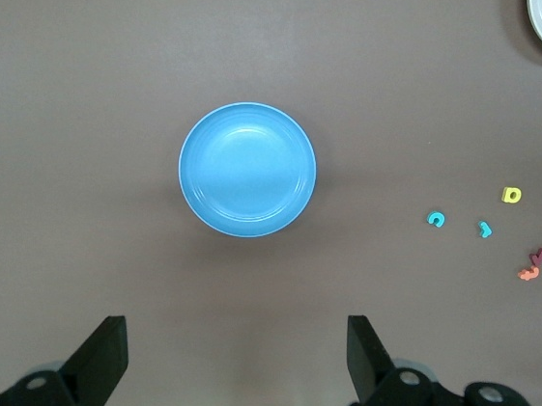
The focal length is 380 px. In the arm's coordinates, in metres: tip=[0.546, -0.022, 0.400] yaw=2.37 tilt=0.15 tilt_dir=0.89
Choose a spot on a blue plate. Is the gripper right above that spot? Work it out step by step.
Blue plate: at (246, 156)
Where the gripper would land: (251, 161)
Error right in the image ≈ -0.006 m
Error up in the image ≈ 0.008 m
Image right, in the arm's axes = (cos(yaw), sin(yaw)) = (cos(2.37), sin(2.37)) = (-0.717, 0.697)
Image up, in the arm's axes = (-sin(yaw), cos(yaw)) = (-0.697, -0.717)
Move = error right * image right + error up * image up = -0.006 * (-0.717, 0.697) + 0.008 * (-0.697, -0.717) = (-0.001, -0.010) m
Target = tip + move = (0.546, -0.022) + (-0.001, -0.010) = (0.545, -0.032) m
Length of the move = sqrt((-0.001)^2 + (-0.010)^2) = 0.010 m
Lined up (within 0.02 m)? 0.010 < 0.02, so yes
